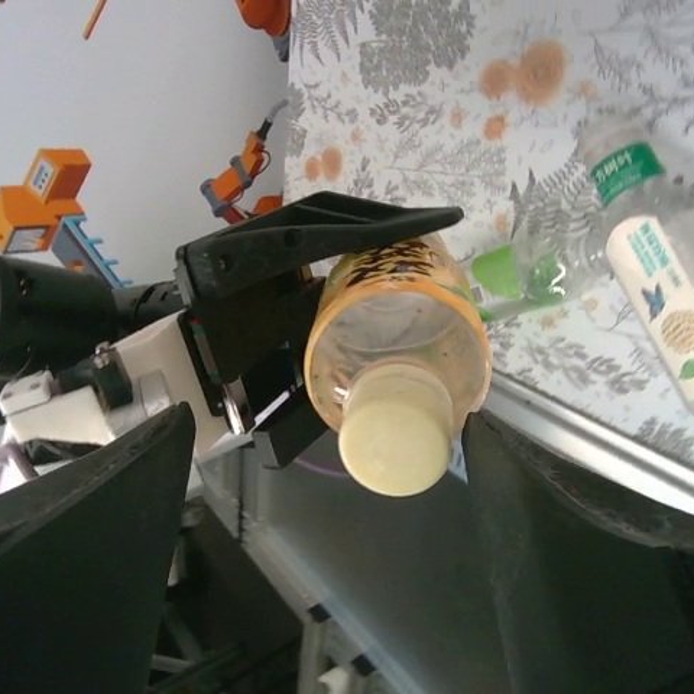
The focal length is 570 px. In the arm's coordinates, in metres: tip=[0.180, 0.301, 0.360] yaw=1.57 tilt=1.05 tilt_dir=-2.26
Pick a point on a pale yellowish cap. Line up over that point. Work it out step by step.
Pale yellowish cap: at (396, 428)
Spot straight below the gripper: (361, 407)
Gap right in the image: about 0.014 m
Gap up in the image: about -0.002 m
Image right, in the arm's axes = (cos(yaw), sin(yaw)) = (cos(1.57), sin(1.57)) = (0.001, 1.000)
Image up, in the arm's axes = (-sin(yaw), cos(yaw)) = (-1.000, 0.001)
Move = gap right * image right + gap up * image up = 0.014 * (0.001, 1.000) + (-0.002) * (-1.000, 0.001) = (0.002, 0.014) m
New position = tip + move = (0.180, 0.301) + (0.002, 0.014) = (0.182, 0.315) m
Length of the move = sqrt(0.002^2 + 0.014^2) = 0.014 m
Lined up to begin with (within 0.02 m)? 0.014 < 0.02, so yes
